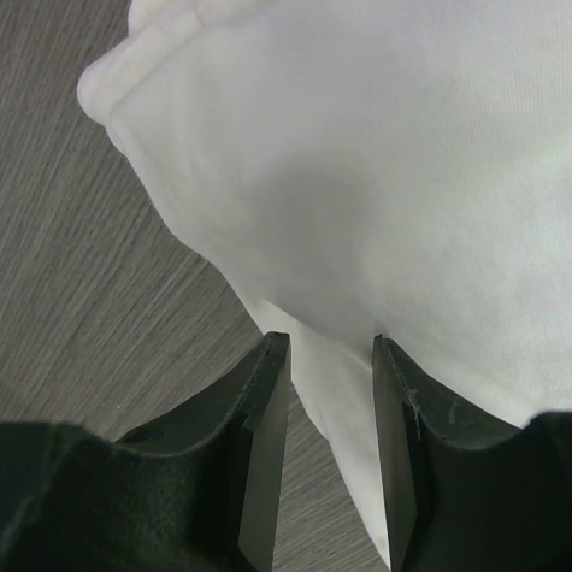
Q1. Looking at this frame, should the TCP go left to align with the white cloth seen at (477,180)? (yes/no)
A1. No.

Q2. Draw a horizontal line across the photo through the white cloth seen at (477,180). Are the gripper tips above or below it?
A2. Below.

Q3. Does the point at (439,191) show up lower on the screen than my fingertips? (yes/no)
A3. No.

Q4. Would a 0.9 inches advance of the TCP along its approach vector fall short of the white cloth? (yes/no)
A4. No.

